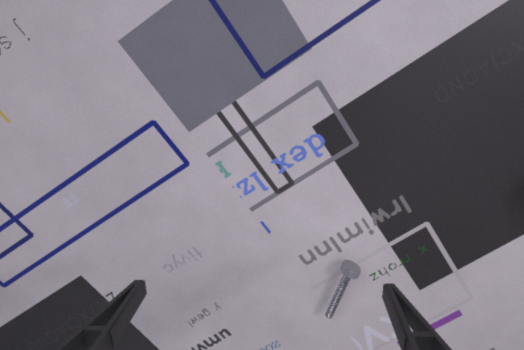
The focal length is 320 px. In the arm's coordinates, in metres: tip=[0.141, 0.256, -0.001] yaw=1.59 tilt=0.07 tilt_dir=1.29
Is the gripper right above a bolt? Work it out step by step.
Bolt: pixel (349, 273)
Spot straight below the gripper: (265, 225)
Error right in the picture ≈ 0.040 m
Error up in the picture ≈ -0.021 m
Picture right, in the arm's axes = (cos(yaw), sin(yaw)) = (cos(1.59), sin(1.59)) = (-0.019, 1.000)
Picture up, in the arm's axes = (-sin(yaw), cos(yaw)) = (-1.000, -0.019)
Move = error right * picture right + error up * picture up = 0.040 * (-0.019, 1.000) + (-0.021) * (-1.000, -0.019) = (0.020, 0.040) m
Goal = tip + move = (0.141, 0.256) + (0.020, 0.040) = (0.161, 0.296) m
Length of the move = sqrt(0.020^2 + 0.040^2) = 0.045 m
Lined up (within 0.02 m)? 0.045 >= 0.02, so no
